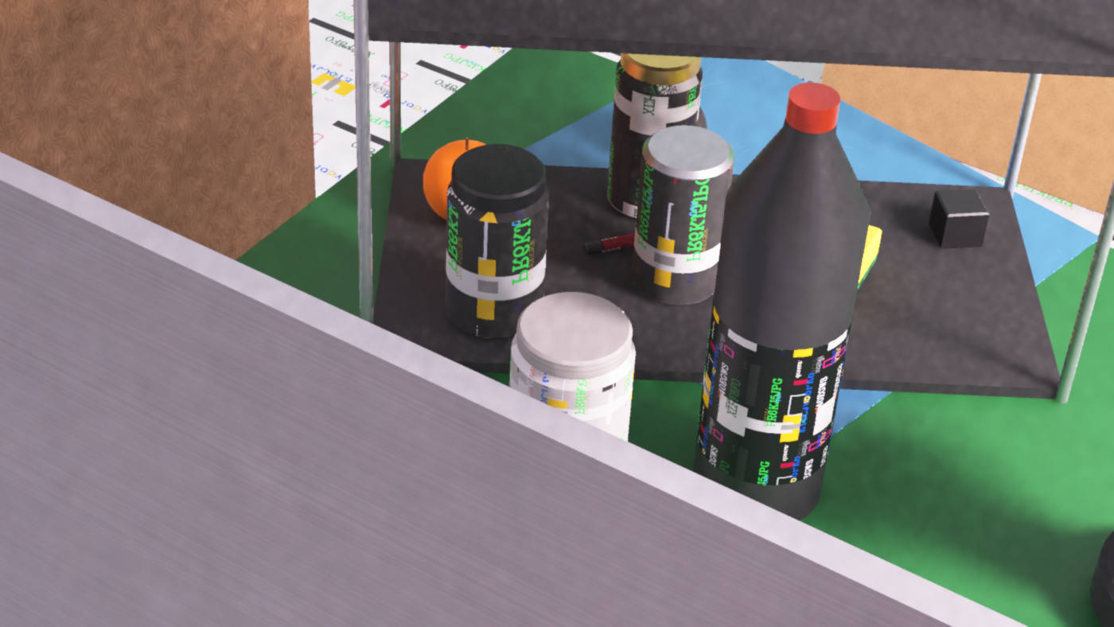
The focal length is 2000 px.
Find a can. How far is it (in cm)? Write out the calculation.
Location: (680, 214)
Opposite edges: (674, 304), (690, 126)
Span in pixels = √((690 − 674)² + (304 − 126)²) = 179 px
True span ≈ 13.3 cm
Distance = focal length × true span / span in pixels = 2000 × 13.3 / 179 = 148.6 cm
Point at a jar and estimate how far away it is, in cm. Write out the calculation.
Location: (495, 239)
Opposite edges: (495, 338), (498, 144)
Span in pixels = √((498 − 495)² + (338 − 144)²) = 194 px
True span ≈ 14.0 cm
Distance = focal length × true span / span in pixels = 2000 × 14.0 / 194 = 144.3 cm
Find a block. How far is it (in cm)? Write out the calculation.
Location: (958, 219)
Opposite edges: (929, 220), (988, 217)
Span in pixels = √((988 − 929)² + (220 − 217)²) = 59 px
True span ≈ 4.6 cm
Distance = focal length × true span / span in pixels = 2000 × 4.6 / 59 = 155.9 cm
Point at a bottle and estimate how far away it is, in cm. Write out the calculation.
Location: (783, 311)
Opposite edges: (716, 285), (853, 309)
Span in pixels = √((853 − 716)² + (309 − 285)²) = 139 px
True span ≈ 8.5 cm
Distance = focal length × true span / span in pixels = 2000 × 8.5 / 139 = 122.3 cm
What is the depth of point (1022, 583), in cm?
129.6
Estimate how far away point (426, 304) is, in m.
1.474
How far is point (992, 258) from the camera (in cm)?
154.9
